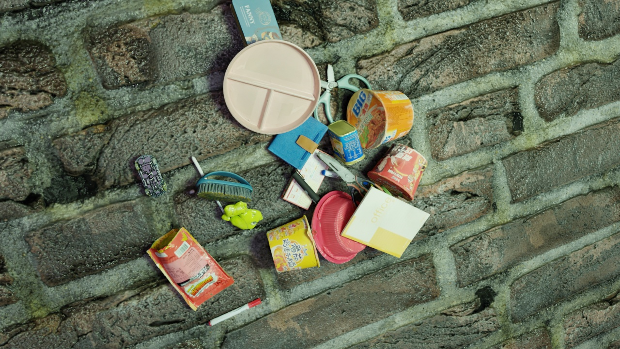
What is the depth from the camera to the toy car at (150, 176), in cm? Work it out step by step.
Opposite edges: (142, 155), (159, 196)
Physical span parallel to the image plane ≈ 10.5 cm
Apparent span = sqrt((159 - 142)^2 + (196 - 155)^2) = 44 px
Focal length ≈ 440 px
Distance = focal length * physical span / apparent span = 440 * 10.5 / 44 = 105.0 cm
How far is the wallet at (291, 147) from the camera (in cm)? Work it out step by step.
Opposite edges: (313, 117), (283, 160)
Physical span parallel to the image plane ≈ 13.2 cm
Apparent span = sqrt((313 - 283)^2 + (160 - 117)^2) = 52 px
Distance = focal length * physical span / apparent span = 440 * 13.2 / 52 = 111.7 cm
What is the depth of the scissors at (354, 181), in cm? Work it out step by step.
Opposite edges: (315, 150), (385, 193)
Physical span parallel to the image plane ≈ 20.6 cm
Apparent span = sqrt((385 - 315)^2 + (193 - 150)^2) = 82 px
Distance = focal length * physical span / apparent span = 440 * 20.6 / 82 = 110.5 cm
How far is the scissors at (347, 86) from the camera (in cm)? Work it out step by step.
Opposite edges: (349, 74), (330, 123)
Physical span parallel to the image plane ≈ 13.6 cm
Apparent span = sqrt((349 - 330)^2 + (123 - 74)^2) = 53 px
Distance = focal length * physical span / apparent span = 440 * 13.6 / 53 = 112.9 cm
